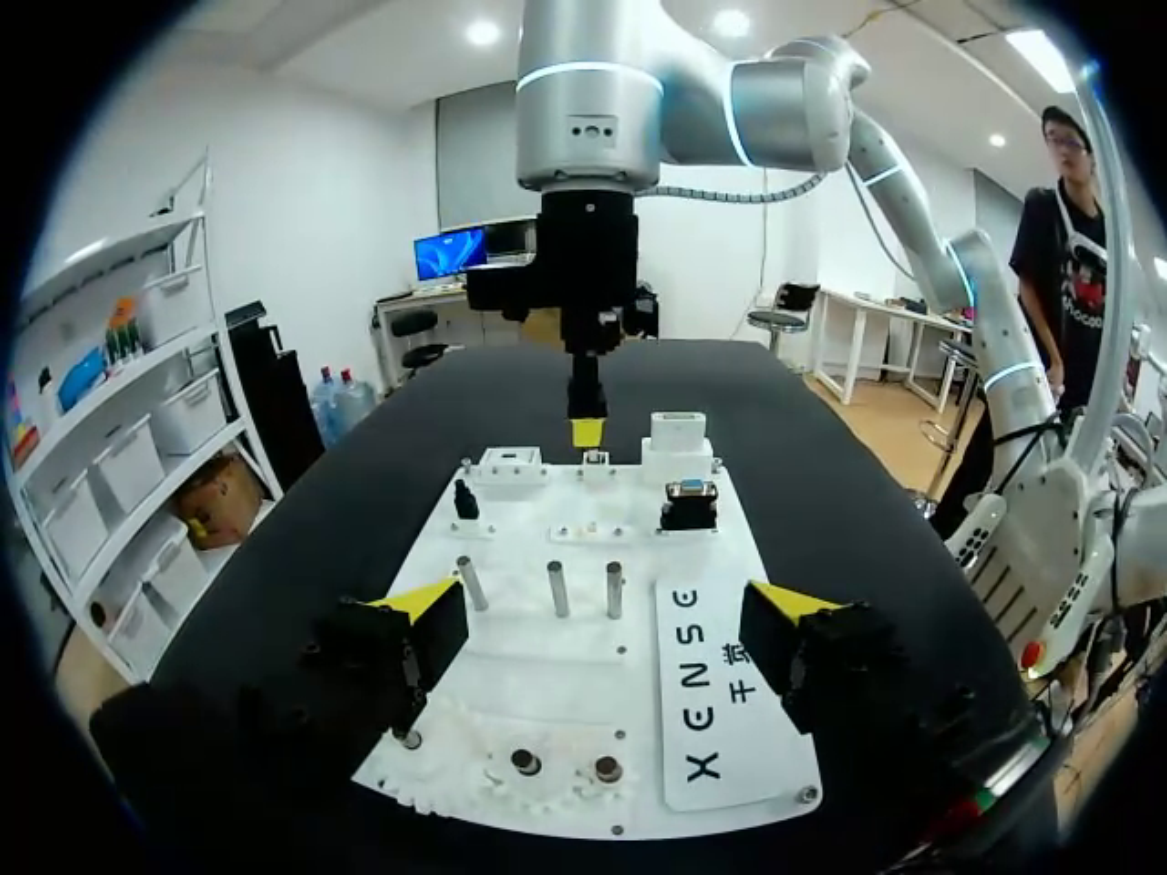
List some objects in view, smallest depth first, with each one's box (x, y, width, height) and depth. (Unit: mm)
1. white assembly board: [354, 450, 468, 389]; 168 mm
2. metal peg: [607, 561, 17, 59]; 186 mm
3. metal peg: [547, 560, 22, 58]; 187 mm
4. metal peg: [456, 556, 33, 56]; 190 mm
5. white connector block: [642, 412, 71, 77]; 314 mm
6. black stool: [748, 283, 73, 74]; 1786 mm
7. black stool: [390, 310, 59, 69]; 1868 mm
8. computer monitor: [414, 228, 73, 53]; 2551 mm
9. computer monitor: [485, 219, 49, 40]; 2730 mm

